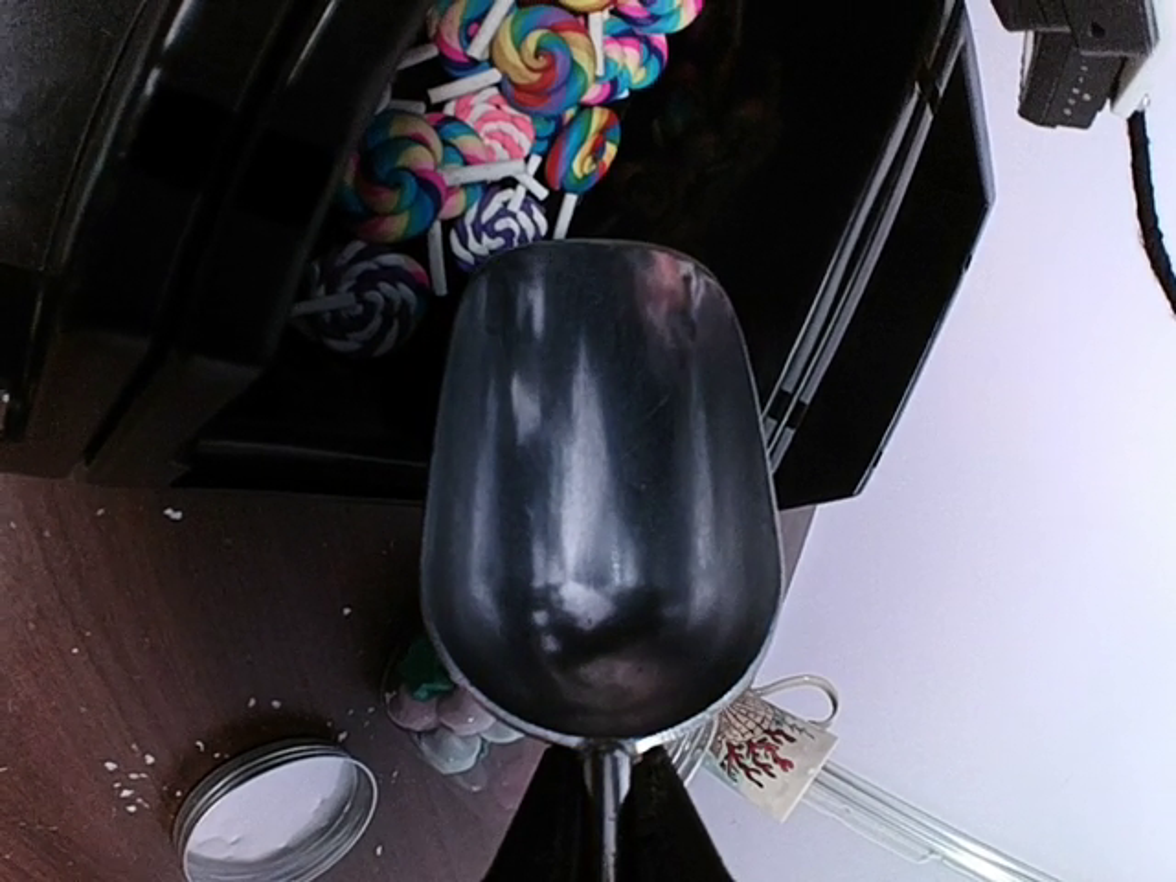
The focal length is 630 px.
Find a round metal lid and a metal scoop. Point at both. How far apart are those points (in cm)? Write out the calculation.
Round metal lid: pixel (287, 807), depth ~ 19.0 cm
Metal scoop: pixel (601, 570), depth ~ 9.4 cm
Gap in the image plane ~ 17.1 cm
Depth gap = 19.0 - 9.4 = 9.6 cm
Straight-line distance = sqrt(gap in the image plane**2 + depth gap**2) = sqrt(17.1**2 + 9.6**2) = 19.6 cm
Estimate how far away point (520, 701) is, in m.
0.085
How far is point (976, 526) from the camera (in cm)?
53.0
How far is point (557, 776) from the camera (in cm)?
7.8
